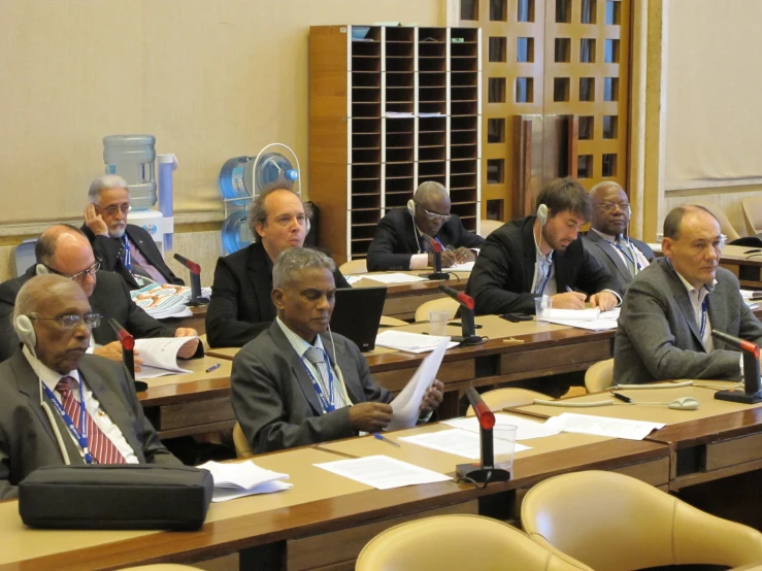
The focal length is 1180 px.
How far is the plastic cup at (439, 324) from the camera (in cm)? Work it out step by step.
Edge pixels: (438, 310), (438, 336)
Real span parallel to the image plane ~ 10.5 cm
Span in pixels = 336 - 310 = 26 px
Depth = focal length * real span / span in pixels = 1180 * 10.5 / 26 = 476.5 cm
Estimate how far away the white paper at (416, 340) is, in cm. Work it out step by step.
Edge pixels: (377, 334), (458, 344)
Real span parallel to the image plane ~ 32.7 cm
Span in pixels = sqrt((458 - 377)**2 + (344 - 334)**2) = 82 px
Depth = focal length * real span / span in pixels = 1180 * 32.7 / 82 = 470.6 cm
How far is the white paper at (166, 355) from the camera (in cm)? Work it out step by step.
Edge pixels: (134, 342), (198, 339)
Real span parallel to the image plane ~ 22.8 cm
Span in pixels = sqrt((198 - 134)**2 + (342 - 339)**2) = 64 px
Depth = focal length * real span / span in pixels = 1180 * 22.8 / 64 = 420.4 cm
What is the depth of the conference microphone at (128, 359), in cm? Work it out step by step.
Edge pixels: (114, 319), (140, 392)
Real span parallel to the image plane ~ 24.8 cm
Span in pixels = sqrt((140 - 114)**2 + (392 - 319)**2) = 77 px
Depth = focal length * real span / span in pixels = 1180 * 24.8 / 77 = 380.1 cm
